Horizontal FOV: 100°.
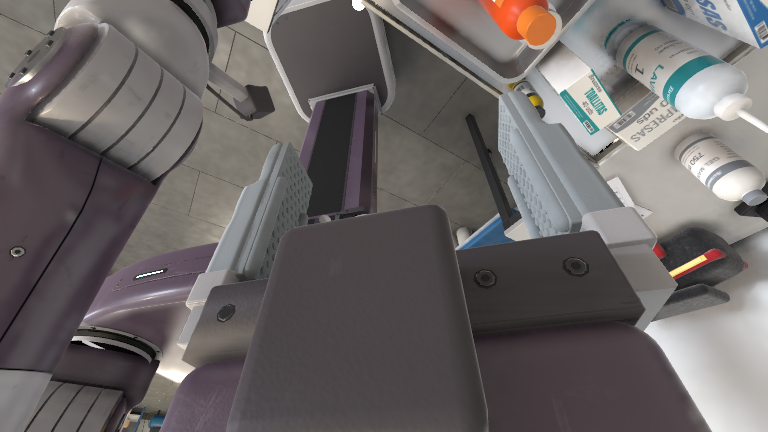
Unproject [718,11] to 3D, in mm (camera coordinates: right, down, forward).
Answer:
(435, -266, 420)

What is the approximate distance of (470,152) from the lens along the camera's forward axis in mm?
1711

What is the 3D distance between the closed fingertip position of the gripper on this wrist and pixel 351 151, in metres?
0.799

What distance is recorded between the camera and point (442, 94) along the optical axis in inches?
58.42

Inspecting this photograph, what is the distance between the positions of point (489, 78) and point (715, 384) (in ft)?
3.926

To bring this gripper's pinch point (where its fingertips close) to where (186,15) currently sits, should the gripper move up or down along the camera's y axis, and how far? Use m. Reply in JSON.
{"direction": "up", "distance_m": 0.086}

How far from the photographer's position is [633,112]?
598 mm

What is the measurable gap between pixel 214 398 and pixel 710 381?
149.6 cm

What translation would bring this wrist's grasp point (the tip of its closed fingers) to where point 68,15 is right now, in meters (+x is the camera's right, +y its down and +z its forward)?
(-0.164, -0.067, 0.008)

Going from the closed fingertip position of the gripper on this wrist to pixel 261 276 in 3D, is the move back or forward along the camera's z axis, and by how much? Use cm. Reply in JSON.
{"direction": "back", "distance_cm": 4.5}

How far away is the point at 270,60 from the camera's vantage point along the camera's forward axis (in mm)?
1374

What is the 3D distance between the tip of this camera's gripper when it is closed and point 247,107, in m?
0.184

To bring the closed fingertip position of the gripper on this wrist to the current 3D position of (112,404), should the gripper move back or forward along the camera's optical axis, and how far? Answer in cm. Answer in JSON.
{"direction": "forward", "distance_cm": 22.5}

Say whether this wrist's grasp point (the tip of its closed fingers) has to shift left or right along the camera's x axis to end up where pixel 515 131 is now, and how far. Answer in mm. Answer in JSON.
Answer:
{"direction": "right", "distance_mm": 42}

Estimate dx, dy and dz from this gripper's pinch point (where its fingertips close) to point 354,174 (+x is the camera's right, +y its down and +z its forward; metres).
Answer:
(-0.083, -0.075, 0.697)

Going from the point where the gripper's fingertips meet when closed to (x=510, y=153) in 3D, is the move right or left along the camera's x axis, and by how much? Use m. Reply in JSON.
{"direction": "right", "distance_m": 0.046}

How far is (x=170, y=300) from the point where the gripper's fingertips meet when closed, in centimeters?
34.4

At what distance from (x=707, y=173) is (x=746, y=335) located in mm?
647

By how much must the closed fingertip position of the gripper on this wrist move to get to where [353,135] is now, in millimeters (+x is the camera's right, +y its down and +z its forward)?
(-99, -213, 838)

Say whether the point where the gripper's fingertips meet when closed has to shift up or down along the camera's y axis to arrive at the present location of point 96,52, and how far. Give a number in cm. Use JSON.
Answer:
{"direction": "up", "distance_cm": 3.6}
